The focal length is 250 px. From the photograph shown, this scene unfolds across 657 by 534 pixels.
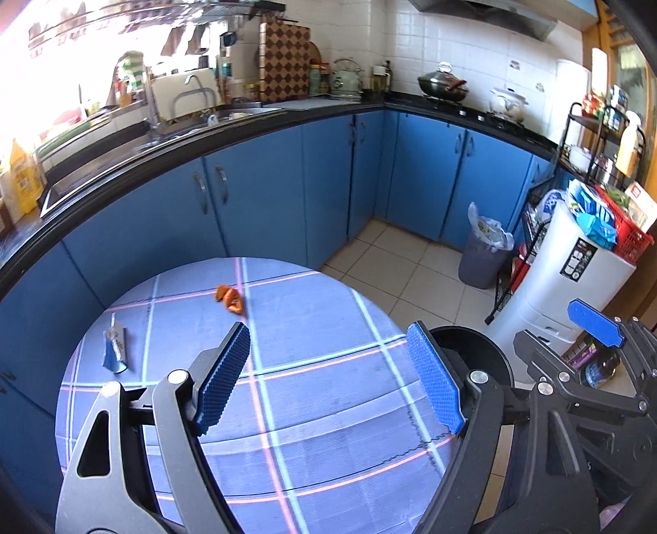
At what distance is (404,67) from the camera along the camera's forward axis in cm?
132.8

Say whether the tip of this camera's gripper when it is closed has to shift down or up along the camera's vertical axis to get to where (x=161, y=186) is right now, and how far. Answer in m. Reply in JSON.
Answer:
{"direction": "up", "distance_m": 0.199}

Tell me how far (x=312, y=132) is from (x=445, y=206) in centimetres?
88.1

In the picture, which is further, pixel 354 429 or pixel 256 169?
pixel 256 169

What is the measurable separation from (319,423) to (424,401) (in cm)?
12.5

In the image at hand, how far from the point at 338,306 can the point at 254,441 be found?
21.8cm

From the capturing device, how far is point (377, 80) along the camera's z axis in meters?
1.316

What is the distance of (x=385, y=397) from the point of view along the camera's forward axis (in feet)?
0.859

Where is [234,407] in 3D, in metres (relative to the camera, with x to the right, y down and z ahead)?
(-0.107, 0.165, 0.246)

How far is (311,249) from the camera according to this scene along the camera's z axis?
3.614 ft

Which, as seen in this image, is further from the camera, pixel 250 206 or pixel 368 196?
pixel 368 196

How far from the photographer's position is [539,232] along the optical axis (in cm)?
66.2

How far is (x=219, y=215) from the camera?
2.006ft

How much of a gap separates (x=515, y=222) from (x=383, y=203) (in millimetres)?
810

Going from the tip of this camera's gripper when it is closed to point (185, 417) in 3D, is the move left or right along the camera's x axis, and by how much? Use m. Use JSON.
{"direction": "left", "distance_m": 0.042}

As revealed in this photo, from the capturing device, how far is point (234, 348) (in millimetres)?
95

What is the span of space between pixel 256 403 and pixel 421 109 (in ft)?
4.494

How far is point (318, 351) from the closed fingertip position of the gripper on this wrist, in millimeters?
194

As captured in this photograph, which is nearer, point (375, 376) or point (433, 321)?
point (375, 376)

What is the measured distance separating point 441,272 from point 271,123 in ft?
3.650

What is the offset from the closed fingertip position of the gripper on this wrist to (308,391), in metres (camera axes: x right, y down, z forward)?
(-0.022, 0.111, 0.137)

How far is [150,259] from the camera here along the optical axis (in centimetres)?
46.9

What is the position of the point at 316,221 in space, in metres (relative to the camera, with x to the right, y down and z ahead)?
(-0.045, -0.182, 1.052)

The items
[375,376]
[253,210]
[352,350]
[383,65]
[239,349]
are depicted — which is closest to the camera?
[239,349]

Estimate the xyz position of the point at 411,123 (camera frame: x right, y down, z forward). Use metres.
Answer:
(0.439, -0.735, 1.129)

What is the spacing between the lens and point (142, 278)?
1.528 ft

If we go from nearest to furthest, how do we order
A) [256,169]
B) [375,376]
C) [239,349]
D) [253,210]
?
[239,349]
[375,376]
[256,169]
[253,210]
